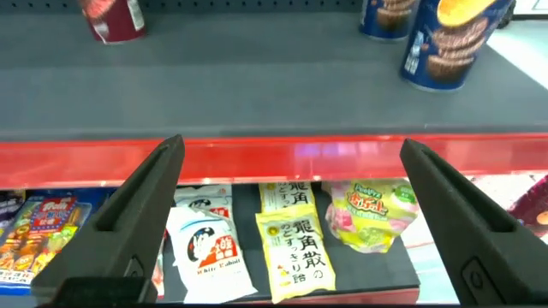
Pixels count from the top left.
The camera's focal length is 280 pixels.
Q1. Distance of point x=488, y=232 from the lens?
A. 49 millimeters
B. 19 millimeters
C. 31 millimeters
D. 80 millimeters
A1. D

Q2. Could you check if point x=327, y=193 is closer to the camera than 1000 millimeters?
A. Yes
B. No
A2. A

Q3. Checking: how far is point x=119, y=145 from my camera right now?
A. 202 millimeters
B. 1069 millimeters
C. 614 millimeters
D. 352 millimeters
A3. A

